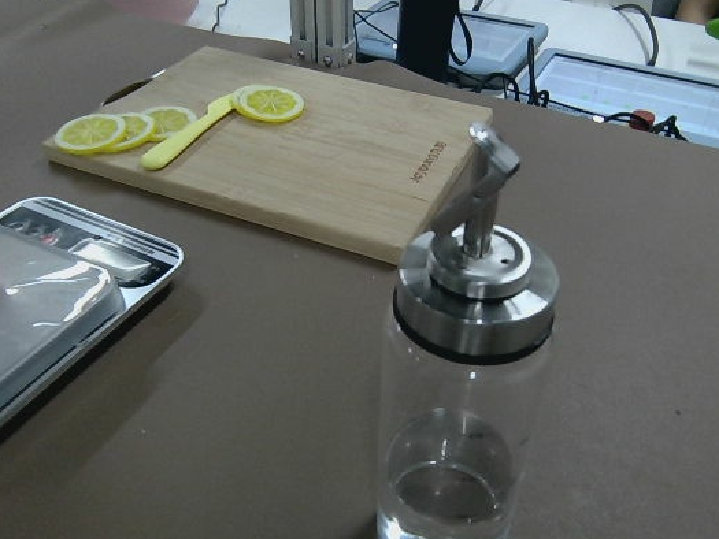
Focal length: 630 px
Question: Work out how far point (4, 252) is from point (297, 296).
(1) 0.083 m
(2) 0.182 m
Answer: (2) 0.182 m

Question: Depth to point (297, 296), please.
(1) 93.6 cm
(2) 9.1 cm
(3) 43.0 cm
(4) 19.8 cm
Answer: (3) 43.0 cm

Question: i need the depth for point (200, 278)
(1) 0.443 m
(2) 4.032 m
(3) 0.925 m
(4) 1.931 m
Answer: (1) 0.443 m

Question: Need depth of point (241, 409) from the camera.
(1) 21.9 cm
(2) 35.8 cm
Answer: (2) 35.8 cm

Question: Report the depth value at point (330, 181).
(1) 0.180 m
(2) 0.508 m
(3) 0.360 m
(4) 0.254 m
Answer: (2) 0.508 m

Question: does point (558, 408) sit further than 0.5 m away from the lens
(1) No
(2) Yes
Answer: (1) No

